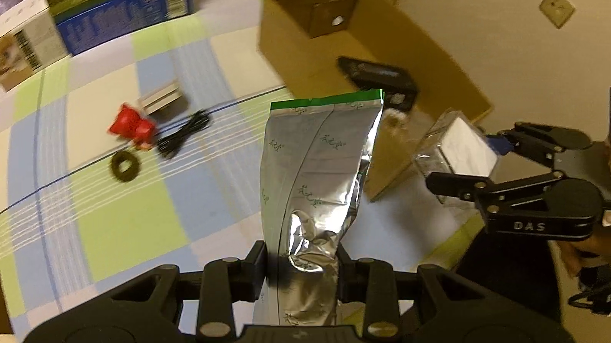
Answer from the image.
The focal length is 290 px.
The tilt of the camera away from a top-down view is 28°.
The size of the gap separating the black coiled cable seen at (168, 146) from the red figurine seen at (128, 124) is 9 millimeters.
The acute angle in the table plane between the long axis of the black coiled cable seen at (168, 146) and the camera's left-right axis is 52°.
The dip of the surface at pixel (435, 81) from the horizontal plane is 89°.
